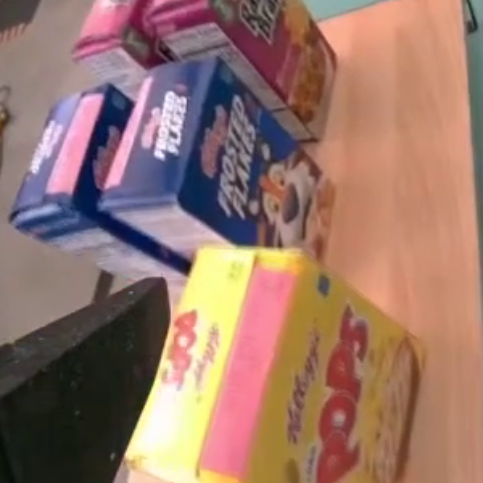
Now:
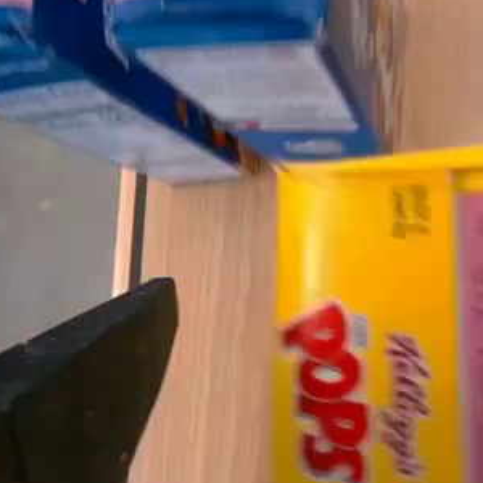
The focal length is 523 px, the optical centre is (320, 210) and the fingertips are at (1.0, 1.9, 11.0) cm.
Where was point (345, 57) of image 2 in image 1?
[214, 213]
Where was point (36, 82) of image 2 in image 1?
[75, 230]
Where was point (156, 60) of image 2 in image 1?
[124, 216]
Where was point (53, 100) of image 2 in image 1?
[86, 239]
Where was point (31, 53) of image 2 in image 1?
[70, 215]
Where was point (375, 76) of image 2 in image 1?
[263, 223]
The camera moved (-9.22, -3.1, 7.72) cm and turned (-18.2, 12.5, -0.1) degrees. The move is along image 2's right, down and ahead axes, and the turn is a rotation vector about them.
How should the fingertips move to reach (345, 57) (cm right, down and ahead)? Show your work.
Same point in image 1: (214, 213)
Lens distortion: small
With the camera's turn undone = (214, 213) rotated by (18.2, -12.5, 0.1) degrees = (77, 34)
Disparity in x = 77 - 345 = -268 px
Pixels from centre = 77 - 320 = -243 px
Depth = (focal length * move right - pixels from centre * move ahead) / disparity = (523 * (-9.22) - (-243) * 7.72) / (-268) = (-4822.06 - (-1875.96)) / (-268) = -2946.1 / (-268) = 11.0 cm
Right of the camera = (x - centre x) * depth / focal length = (345 - 320) * 11.0 / 523 = 0.5 cm
Down from the camera = (y - centre y) * depth / focal length = (57 - 210) * 11.0 / 523 = -3.2 cm
Offset = (right, down, depth) - fingertips = (0.5, -3.2, 11.0) - (1.0, 1.9, 11.0) = (-0.5, -5.1, 0.0) cm
Between the fingers? no
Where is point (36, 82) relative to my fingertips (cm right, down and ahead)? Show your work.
Same point in image 1: (75, 230)
Lens distortion: small
With the camera's turn undone = (75, 230) rotated by (18.2, -12.5, 0.1) degrees = (-99, 49)
Disparity in x = -99 - 36 = -135 px
Pixels from centre = -99 - 320 = -419 px
Depth = (focal length * move right - pixels from centre * move ahead) / disparity = (523 * (-9.22) - (-419) * 7.72) / (-135) = (-4822.06 - (-3234.68)) / (-135) = -1587.38 / (-135) = 11.8 cm
Right of the camera = (x - centre x) * depth / focal length = (36 - 320) * 11.8 / 523 = -6.4 cm
Down from the camera = (y - centre y) * depth / focal length = (82 - 210) * 11.8 / 523 = -2.9 cm
Offset = (right, down, depth) - fingertips = (-6.4, -2.9, 11.8) - (1.0, 1.9, 11.0) = (-7.4, -4.8, 0.8) cm
Between the fingers? no
